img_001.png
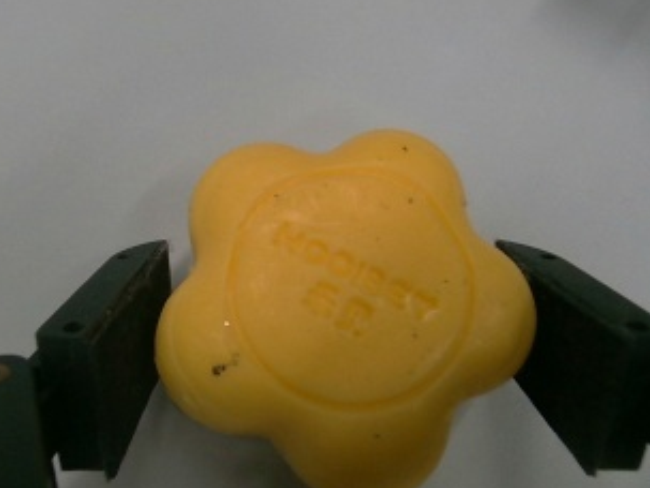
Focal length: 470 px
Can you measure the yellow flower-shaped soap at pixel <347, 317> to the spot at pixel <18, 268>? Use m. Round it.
0.08 m.
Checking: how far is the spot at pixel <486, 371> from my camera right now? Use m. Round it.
0.07 m.
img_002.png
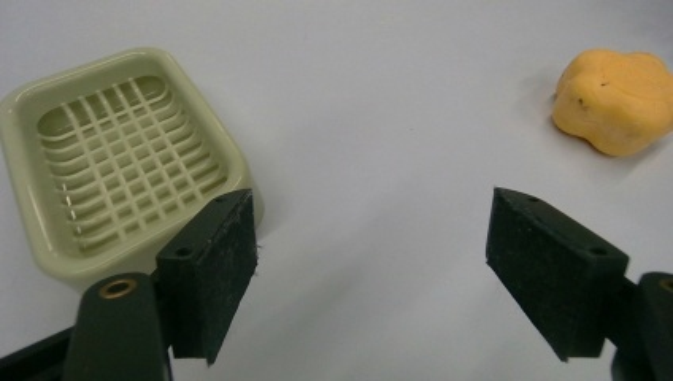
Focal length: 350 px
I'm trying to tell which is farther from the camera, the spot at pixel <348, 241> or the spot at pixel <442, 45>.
The spot at pixel <442, 45>.
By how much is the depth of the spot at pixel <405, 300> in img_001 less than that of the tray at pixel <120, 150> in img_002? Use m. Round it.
0.10 m.
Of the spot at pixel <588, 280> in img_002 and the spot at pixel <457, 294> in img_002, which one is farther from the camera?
The spot at pixel <457, 294> in img_002.
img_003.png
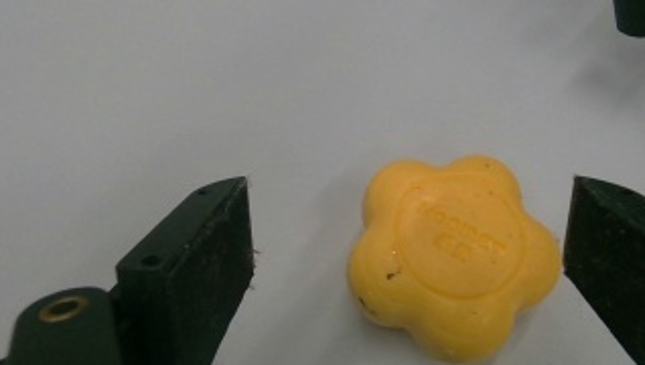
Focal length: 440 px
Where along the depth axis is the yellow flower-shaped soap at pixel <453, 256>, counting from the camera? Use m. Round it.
0.12 m.
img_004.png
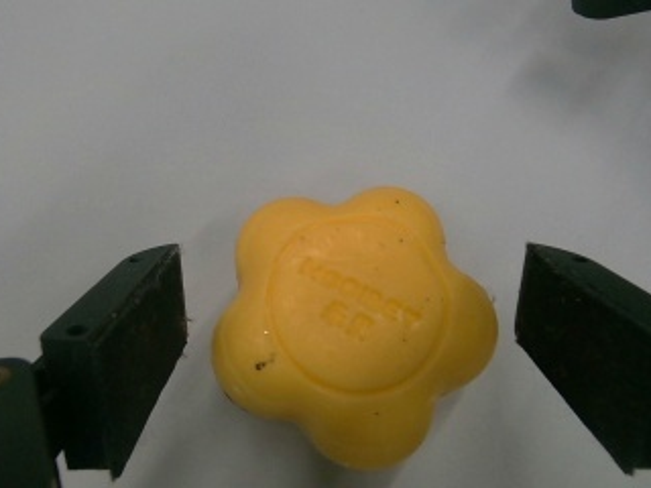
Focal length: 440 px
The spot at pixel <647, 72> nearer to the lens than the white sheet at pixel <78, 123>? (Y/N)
N.
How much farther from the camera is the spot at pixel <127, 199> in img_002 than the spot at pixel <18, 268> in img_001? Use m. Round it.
0.05 m.
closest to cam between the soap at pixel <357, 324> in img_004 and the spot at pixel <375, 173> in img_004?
The soap at pixel <357, 324> in img_004.
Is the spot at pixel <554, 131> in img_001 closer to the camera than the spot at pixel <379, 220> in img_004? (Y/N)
N.
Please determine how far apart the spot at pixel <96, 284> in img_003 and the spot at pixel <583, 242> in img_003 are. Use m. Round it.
0.15 m.
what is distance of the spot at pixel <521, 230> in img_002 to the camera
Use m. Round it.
0.08 m.
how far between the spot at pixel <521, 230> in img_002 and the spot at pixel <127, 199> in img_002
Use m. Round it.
0.16 m.
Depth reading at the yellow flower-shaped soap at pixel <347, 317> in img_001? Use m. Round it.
0.07 m.
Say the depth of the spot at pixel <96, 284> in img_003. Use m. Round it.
0.16 m.
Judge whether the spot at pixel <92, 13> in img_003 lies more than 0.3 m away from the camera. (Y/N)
N.
